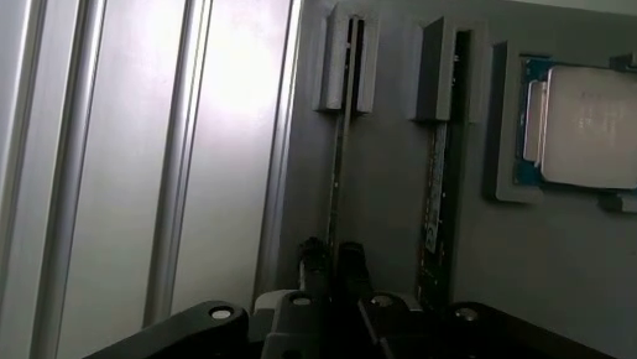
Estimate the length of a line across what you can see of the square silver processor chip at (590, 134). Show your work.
Actual size ≈ 4.2 cm
Edge pixels: (587, 186), (594, 69)
Apparent size = sqrt((594 - 587)^2 + (186 - 69)^2) = 117 px
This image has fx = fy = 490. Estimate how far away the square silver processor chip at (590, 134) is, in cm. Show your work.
Distance = focal length * actual size / apparent size = 490 * 4.2 / 117 = 17.6 cm
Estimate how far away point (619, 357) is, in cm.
18.3
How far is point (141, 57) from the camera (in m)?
0.183
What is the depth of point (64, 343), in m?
0.176
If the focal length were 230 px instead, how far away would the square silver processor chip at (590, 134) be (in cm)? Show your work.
Distance = focal length * actual size / apparent size = 230 * 4.2 / 117 = 8.3 cm
